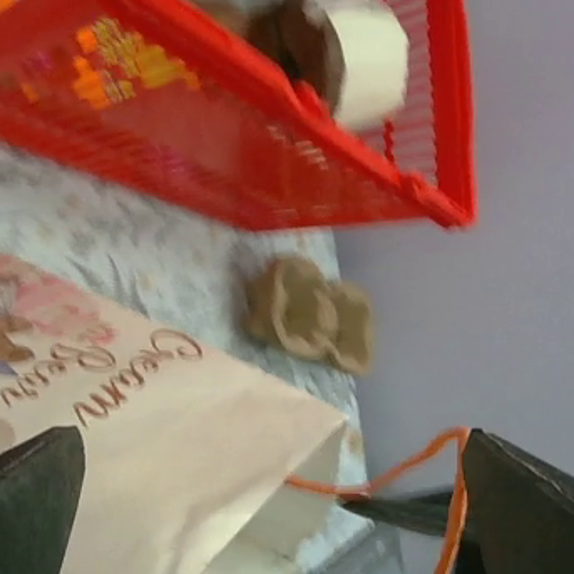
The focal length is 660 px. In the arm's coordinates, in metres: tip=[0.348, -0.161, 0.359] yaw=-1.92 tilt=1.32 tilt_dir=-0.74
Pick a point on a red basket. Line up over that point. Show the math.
Red basket: pixel (76, 59)
Where the gripper would land: left of the image
Offset right in the image ≈ 0.061 m
Offset up in the image ≈ 0.216 m
Image right, in the arm's axes = (cos(yaw), sin(yaw)) = (cos(-1.92), sin(-1.92)) = (-0.342, -0.940)
Image up, in the arm's axes = (-sin(yaw), cos(yaw)) = (0.940, -0.342)
Move = offset right × image right + offset up × image up = 0.061 × (-0.342, -0.940) + 0.216 × (0.940, -0.342) = (0.182, -0.131) m
Target = tip + move = (0.348, -0.161) + (0.182, -0.131) = (0.530, -0.292) m
Distance to move = √(0.182² + (-0.131)²) = 0.224 m
Lined up before moving (within 0.02 m)? 0.224 ≥ 0.02, so no
